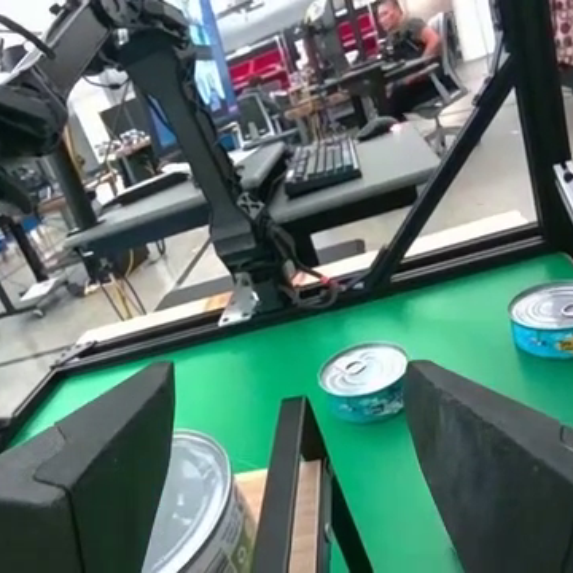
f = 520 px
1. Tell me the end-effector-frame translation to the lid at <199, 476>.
left 2.6 cm, down 6.9 cm, forward 5.4 cm
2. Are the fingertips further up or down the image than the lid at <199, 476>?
up
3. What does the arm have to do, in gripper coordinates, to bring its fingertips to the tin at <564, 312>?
right 26.4 cm, down 11.2 cm, forward 31.3 cm
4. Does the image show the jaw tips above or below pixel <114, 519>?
above
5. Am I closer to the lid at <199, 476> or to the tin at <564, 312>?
the lid
